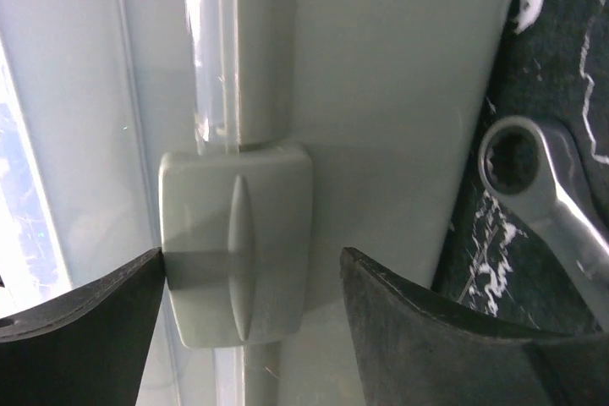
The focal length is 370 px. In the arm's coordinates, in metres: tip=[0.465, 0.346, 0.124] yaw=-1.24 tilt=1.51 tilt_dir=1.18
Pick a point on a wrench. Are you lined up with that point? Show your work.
Wrench: pixel (530, 169)
Where the gripper would land if it went straight down: (489, 245)
Error right in the image ≈ 0.026 m
Error up in the image ≈ 0.035 m
Image right, in the arm's axes = (cos(yaw), sin(yaw)) = (cos(-1.24), sin(-1.24)) = (0.325, -0.946)
Image up, in the arm's axes = (-sin(yaw), cos(yaw)) = (0.946, 0.325)
Move = error right × image right + error up × image up = 0.026 × (0.325, -0.946) + 0.035 × (0.946, 0.325) = (0.042, -0.013) m
New position = tip + move = (0.465, 0.346) + (0.042, -0.013) = (0.507, 0.333) m
Length of the move = √(0.042² + (-0.013)²) = 0.044 m
Lined up (within 0.02 m)? 0.044 ≥ 0.02, so no
